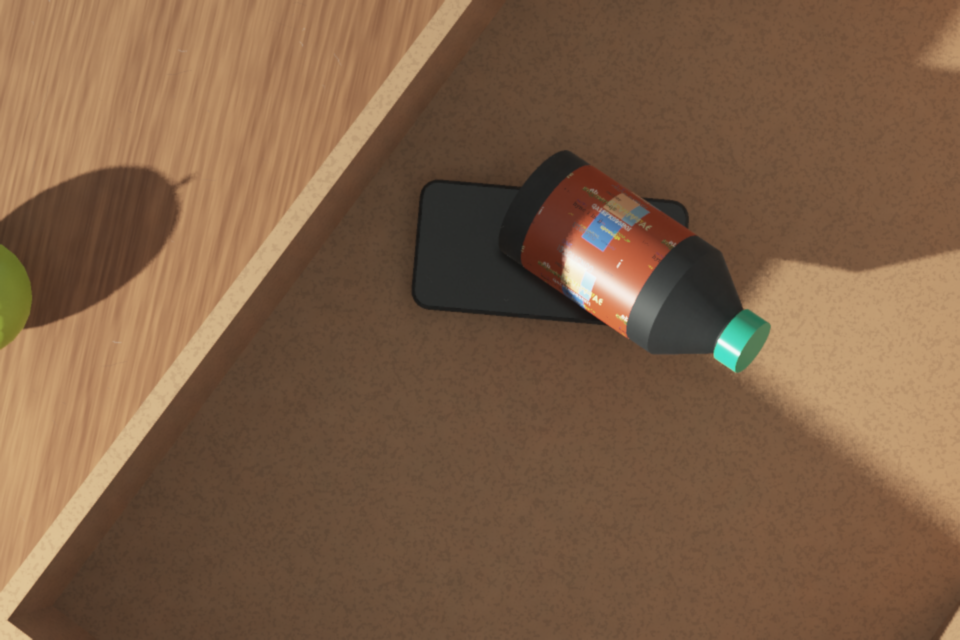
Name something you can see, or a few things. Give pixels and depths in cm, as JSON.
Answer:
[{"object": "bottle", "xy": [629, 264], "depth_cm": 165.9}]

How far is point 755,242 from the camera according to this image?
5.740ft

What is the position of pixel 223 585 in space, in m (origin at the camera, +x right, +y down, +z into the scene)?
(-0.135, 0.139, 1.742)

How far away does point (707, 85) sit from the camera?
1.753m

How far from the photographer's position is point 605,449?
5.724 ft

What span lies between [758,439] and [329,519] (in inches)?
9.03

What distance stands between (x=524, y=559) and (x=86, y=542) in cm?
23.2

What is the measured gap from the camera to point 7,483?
174.7 centimetres

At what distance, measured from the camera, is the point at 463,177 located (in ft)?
5.746

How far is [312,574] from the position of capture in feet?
5.715

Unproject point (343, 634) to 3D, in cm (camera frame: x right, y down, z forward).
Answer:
(-7.2, 16.5, 174.1)

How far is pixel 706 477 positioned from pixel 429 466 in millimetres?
146

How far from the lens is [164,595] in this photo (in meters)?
1.742

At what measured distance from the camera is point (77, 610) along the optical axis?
1.741 m

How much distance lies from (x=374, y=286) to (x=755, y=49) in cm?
23.7
